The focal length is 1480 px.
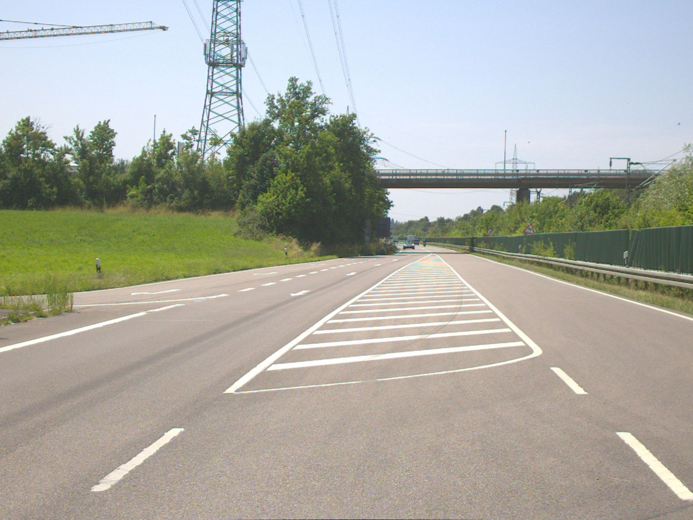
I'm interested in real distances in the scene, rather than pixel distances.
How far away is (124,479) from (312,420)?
321 cm

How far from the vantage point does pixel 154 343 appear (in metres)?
21.6

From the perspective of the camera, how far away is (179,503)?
8.68 m

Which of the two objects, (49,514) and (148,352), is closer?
(49,514)

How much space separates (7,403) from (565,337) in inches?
450

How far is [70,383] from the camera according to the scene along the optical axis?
51.7 feet

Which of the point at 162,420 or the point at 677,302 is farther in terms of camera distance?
the point at 677,302

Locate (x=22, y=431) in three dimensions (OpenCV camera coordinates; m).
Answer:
(-2.60, 1.37, 11.93)

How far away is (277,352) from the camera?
20.2m

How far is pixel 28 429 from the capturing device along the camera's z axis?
39.3ft

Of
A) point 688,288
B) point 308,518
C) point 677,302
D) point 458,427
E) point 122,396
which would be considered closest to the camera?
point 308,518

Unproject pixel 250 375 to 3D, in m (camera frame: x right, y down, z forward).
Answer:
(-1.08, 1.29, 16.68)

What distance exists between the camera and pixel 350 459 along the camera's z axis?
1045 cm

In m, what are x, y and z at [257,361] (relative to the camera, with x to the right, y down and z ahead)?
(-1.11, 1.26, 18.63)

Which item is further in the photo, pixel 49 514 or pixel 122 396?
pixel 122 396

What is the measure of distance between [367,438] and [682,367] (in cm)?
743

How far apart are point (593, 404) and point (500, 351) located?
20.9ft

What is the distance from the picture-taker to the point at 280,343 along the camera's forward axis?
21.5 meters

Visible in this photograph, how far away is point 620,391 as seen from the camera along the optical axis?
1508 centimetres

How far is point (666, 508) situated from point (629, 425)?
3.80 m

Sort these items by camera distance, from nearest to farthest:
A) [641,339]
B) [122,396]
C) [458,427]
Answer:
1. [458,427]
2. [122,396]
3. [641,339]

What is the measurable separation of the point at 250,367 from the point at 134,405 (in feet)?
13.9

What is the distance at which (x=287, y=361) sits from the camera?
18619 millimetres
